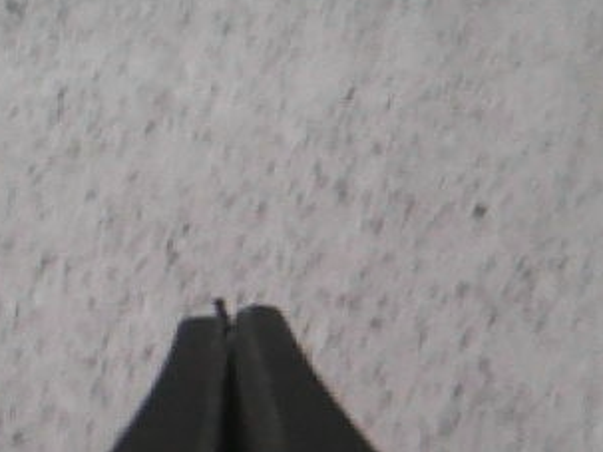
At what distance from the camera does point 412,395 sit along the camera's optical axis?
6.92 inches

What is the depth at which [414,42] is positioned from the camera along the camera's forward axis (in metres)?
0.27

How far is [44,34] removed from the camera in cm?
23.9

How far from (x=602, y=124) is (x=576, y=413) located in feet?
0.31

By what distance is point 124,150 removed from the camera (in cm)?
21.1

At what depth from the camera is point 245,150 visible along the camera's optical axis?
0.22 meters

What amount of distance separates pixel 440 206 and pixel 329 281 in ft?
0.12

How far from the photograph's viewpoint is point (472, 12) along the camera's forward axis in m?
0.28

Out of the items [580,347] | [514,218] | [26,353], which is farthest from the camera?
[514,218]

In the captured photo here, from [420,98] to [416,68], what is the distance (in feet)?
0.04

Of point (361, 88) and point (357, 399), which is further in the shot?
point (361, 88)

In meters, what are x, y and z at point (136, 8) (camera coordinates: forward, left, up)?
(0.256, 0.044, 0.058)

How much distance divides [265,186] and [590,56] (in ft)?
0.38

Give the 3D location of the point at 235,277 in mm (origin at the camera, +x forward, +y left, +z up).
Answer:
(189, 13, -10)

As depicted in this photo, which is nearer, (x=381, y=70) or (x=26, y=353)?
(x=26, y=353)

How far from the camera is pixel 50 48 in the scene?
235mm

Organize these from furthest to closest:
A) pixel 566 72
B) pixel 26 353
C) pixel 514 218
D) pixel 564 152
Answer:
pixel 566 72 → pixel 564 152 → pixel 514 218 → pixel 26 353

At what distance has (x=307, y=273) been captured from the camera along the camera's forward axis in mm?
193

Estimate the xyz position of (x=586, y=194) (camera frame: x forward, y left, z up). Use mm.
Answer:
(227, -64, 8)

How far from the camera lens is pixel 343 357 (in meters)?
0.18

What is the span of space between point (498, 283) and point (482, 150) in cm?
4.4

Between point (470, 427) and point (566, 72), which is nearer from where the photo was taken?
point (470, 427)

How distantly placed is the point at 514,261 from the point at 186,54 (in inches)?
3.76
